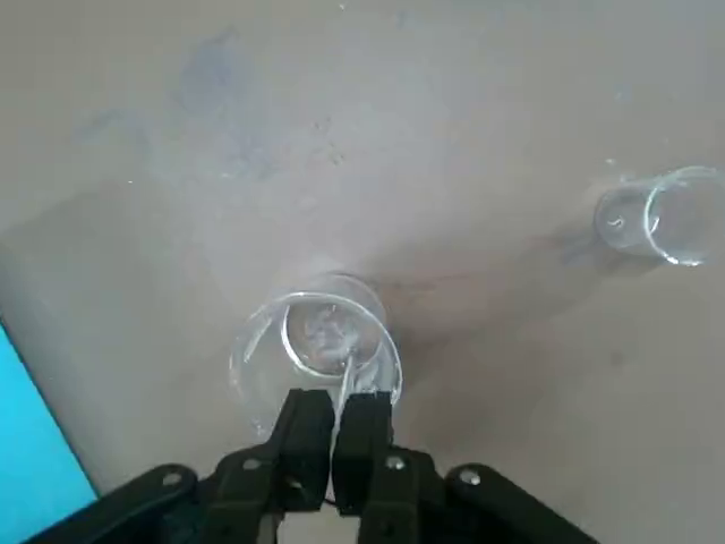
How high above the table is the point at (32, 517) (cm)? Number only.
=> 4.9
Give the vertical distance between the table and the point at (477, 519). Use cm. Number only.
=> 20.1
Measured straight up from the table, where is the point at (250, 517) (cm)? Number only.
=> 21.1
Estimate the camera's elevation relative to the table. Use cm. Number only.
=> 28.6
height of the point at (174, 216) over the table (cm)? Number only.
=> 0.0
